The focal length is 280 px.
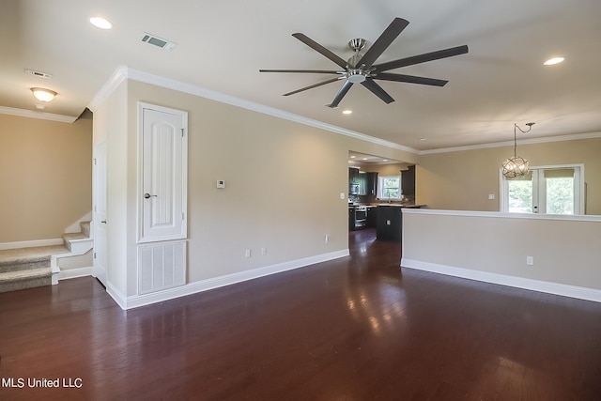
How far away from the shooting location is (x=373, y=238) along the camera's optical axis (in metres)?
8.51

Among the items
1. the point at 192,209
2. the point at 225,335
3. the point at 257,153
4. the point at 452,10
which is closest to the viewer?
the point at 452,10

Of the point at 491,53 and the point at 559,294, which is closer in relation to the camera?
the point at 491,53

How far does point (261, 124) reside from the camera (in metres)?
4.54

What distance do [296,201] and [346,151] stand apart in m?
1.82

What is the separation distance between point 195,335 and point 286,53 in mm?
2910

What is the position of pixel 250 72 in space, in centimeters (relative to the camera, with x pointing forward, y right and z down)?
(323, -59, -149)

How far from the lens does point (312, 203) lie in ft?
17.7

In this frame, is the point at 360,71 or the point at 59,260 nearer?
the point at 360,71

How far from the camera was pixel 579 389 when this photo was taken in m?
1.96

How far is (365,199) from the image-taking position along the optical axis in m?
10.9

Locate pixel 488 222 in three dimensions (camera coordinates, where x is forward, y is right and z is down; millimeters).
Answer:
(4434, 3009, 345)

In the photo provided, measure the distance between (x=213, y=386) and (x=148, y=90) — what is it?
3.26 metres

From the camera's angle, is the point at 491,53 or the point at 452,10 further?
the point at 491,53

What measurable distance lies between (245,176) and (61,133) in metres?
3.79

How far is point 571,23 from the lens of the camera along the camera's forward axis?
7.40ft

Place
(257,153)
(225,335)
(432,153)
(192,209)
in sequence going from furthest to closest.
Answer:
1. (432,153)
2. (257,153)
3. (192,209)
4. (225,335)

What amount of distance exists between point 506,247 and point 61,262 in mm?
6936

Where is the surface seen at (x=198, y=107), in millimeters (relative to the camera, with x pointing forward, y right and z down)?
(3809, -1399, -1276)

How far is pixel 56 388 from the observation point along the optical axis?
6.38ft

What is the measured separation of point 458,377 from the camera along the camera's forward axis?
6.81 feet

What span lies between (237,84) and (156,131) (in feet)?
3.84

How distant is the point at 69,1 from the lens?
2.05 meters
